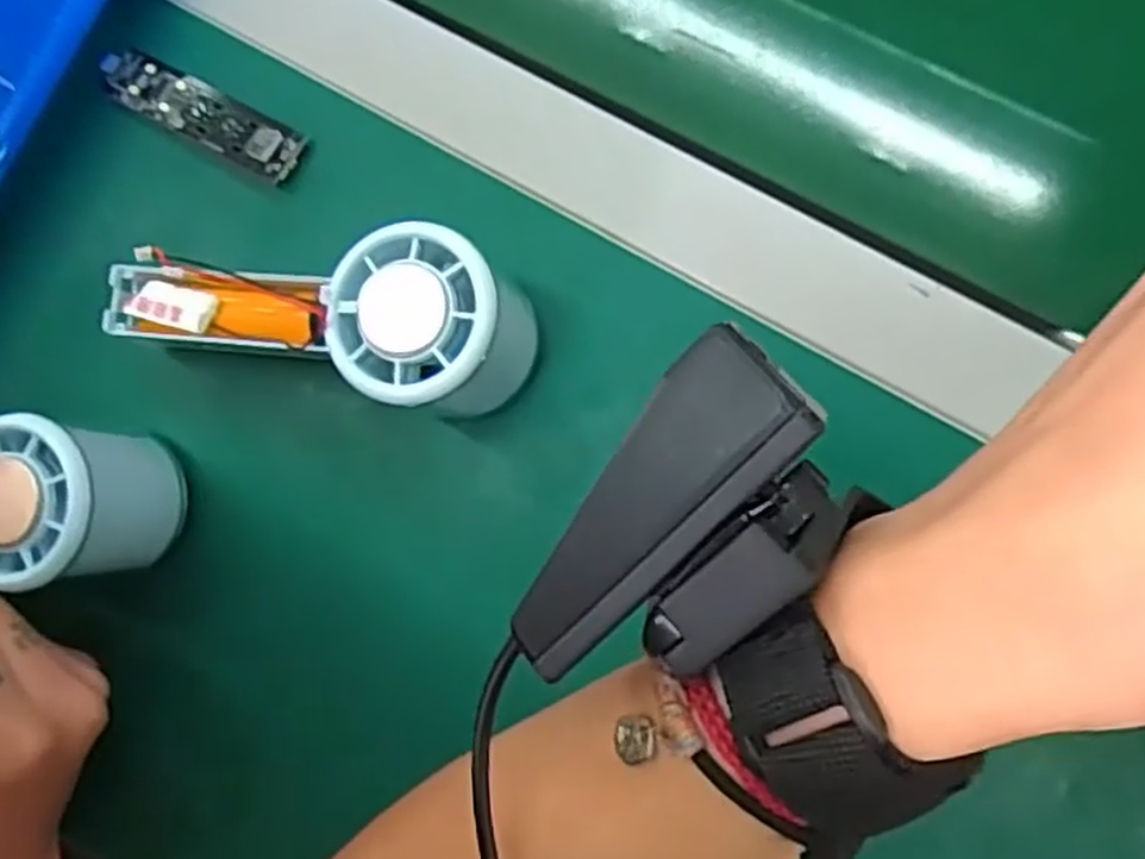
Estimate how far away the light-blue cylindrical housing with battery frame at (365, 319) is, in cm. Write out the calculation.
Edges: (111, 265), (530, 373)
Real size ~ 15.4 cm
Size in pixels = sqrt((530 - 111)**2 + (373 - 265)**2) = 433 px
Focal length ~ 960 px
Depth = focal length * real size / size in pixels = 960 * 15.4 / 433 = 34.1 cm
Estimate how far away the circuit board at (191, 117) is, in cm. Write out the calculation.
Edges: (100, 61), (298, 163)
Real size ~ 8.8 cm
Size in pixels = sqrt((298 - 100)**2 + (163 - 61)**2) = 223 px
Depth = focal length * real size / size in pixels = 960 * 8.8 / 223 = 37.9 cm
